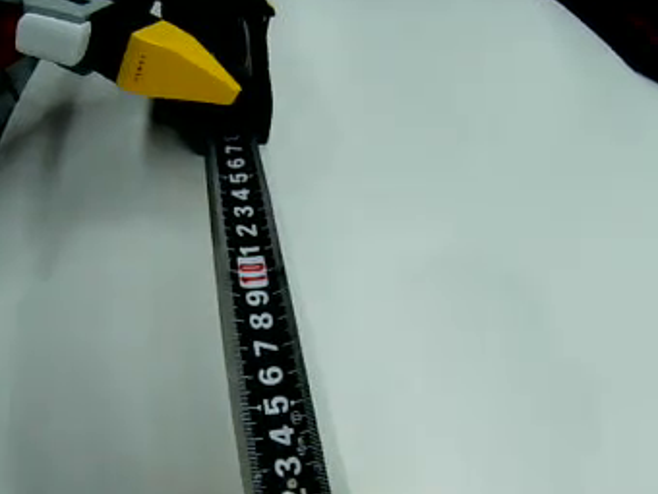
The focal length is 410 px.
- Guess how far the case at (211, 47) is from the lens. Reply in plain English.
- It's 168 millimetres away.
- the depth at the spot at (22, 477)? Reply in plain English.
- About 107 millimetres from the camera.
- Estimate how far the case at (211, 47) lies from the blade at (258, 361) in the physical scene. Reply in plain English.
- Around 140 millimetres.
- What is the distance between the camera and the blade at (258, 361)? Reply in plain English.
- The blade at (258, 361) sits about 120 millimetres away.
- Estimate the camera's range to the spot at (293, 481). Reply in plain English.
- Roughly 99 millimetres.
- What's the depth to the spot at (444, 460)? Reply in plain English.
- Estimated at 124 millimetres.
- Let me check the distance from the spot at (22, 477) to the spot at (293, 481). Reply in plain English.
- Just about 112 millimetres.
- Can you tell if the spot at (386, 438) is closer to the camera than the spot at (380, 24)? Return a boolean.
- true
